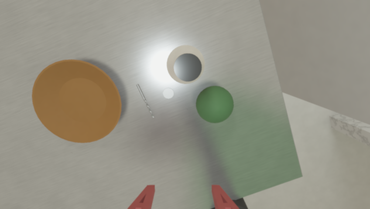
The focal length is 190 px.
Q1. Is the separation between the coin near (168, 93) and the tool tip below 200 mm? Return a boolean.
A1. False

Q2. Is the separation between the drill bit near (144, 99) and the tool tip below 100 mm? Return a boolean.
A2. False

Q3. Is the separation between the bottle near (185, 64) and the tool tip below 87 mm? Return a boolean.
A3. False

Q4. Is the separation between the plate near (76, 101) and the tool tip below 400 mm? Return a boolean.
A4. True

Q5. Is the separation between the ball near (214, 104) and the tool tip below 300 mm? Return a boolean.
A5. True

